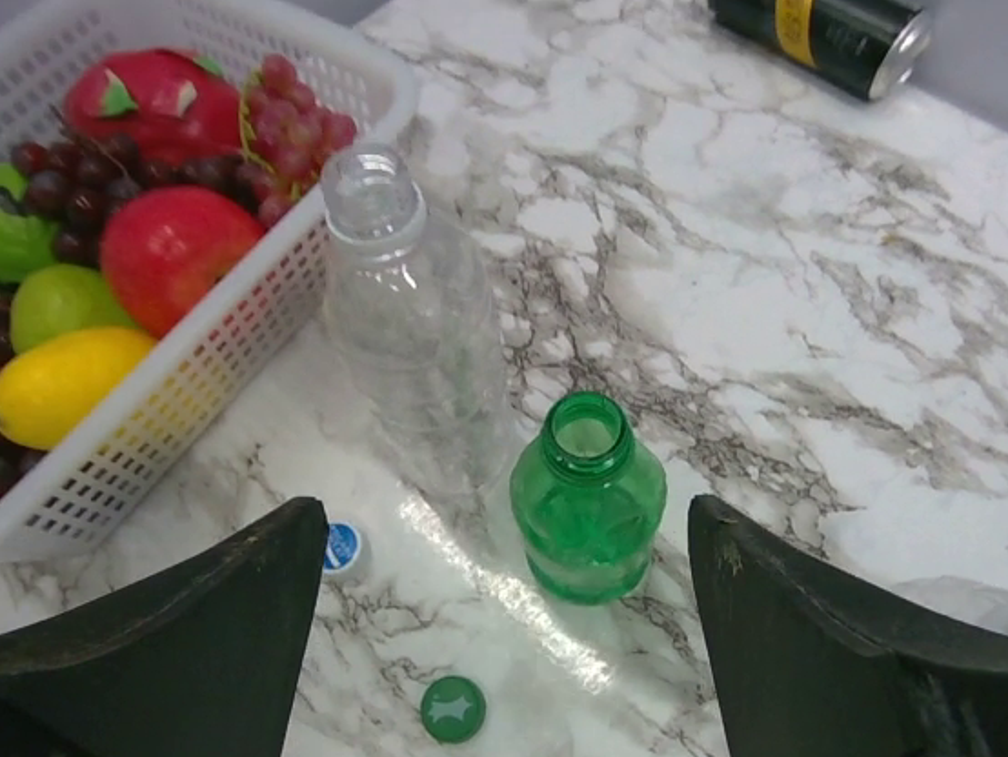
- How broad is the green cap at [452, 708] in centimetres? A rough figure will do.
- 3 cm
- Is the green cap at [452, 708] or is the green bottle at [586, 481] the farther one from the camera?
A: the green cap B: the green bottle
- A: the green cap
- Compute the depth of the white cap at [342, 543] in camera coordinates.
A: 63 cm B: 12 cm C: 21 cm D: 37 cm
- D: 37 cm
